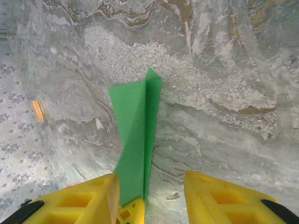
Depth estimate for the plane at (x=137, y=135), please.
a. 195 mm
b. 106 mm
a

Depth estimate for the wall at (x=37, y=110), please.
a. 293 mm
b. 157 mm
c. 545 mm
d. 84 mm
c

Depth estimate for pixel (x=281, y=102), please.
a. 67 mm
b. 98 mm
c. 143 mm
b

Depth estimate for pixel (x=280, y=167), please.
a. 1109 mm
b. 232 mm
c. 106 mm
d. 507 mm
c

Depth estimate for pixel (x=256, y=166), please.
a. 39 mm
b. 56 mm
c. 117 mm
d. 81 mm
c

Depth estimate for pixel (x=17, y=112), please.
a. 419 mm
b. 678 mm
b

